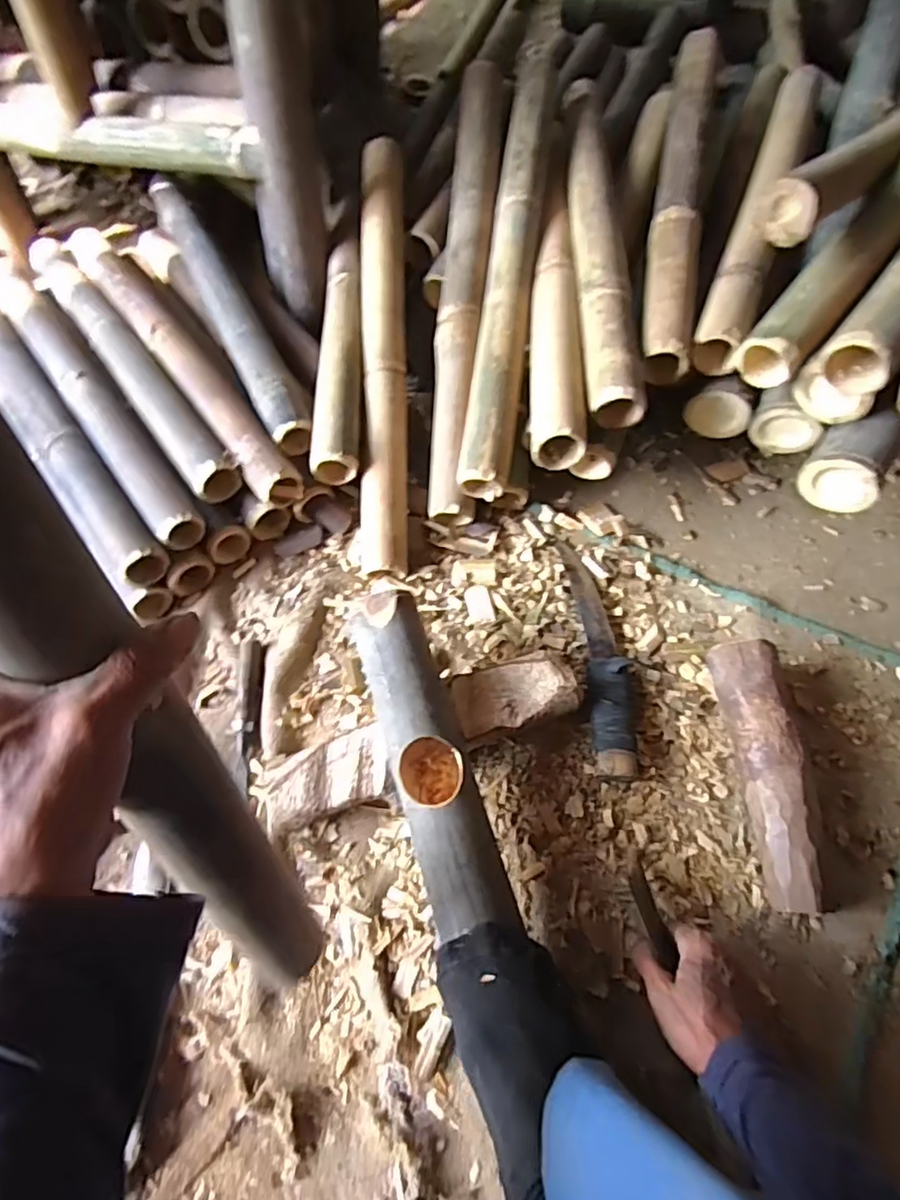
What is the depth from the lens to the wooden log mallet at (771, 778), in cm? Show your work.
Edges: (738, 641), (809, 916)
Actual size across the line of sight ≈ 27.7 cm
Size in pixels = √((809 - 738)² + (916 - 641)²) = 284 px
Focal length ≈ 620 px
Depth = focal length · actual size / size in pixels = 620 · 27.7 / 284 = 60.5 cm
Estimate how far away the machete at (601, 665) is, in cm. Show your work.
Edges: (570, 545), (613, 780)
Actual size across the line of sight ≈ 26.7 cm
Size in pixels = √((613 - 570)² + (780 - 545)²) = 239 px
Depth = focal length · actual size / size in pixels = 620 · 26.7 / 239 = 69.3 cm
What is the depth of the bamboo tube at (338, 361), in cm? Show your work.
Edges: (339, 244), (333, 486)
Actual size across the line of sight ≈ 33.0 cm
Size in pixels = √((339 - 333)² + (486 - 244)²) = 242 px
Depth = focal length · actual size / size in pixels = 620 · 33.0 / 242 = 84.5 cm
